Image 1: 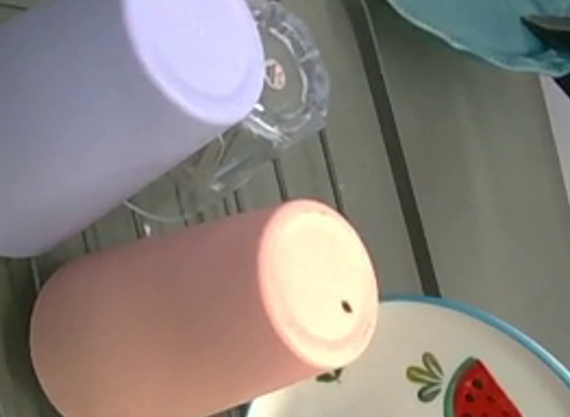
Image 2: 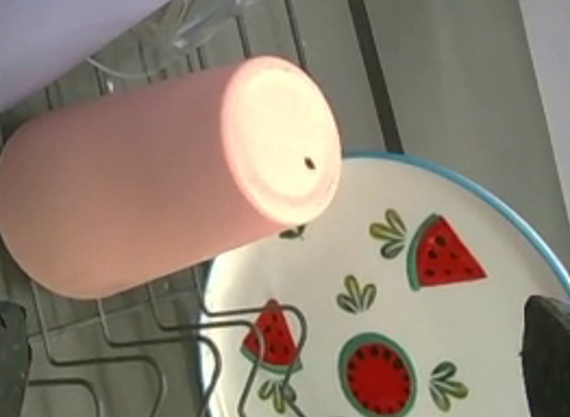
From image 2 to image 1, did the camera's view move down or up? up
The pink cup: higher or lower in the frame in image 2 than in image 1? higher
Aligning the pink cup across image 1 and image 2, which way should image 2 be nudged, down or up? down
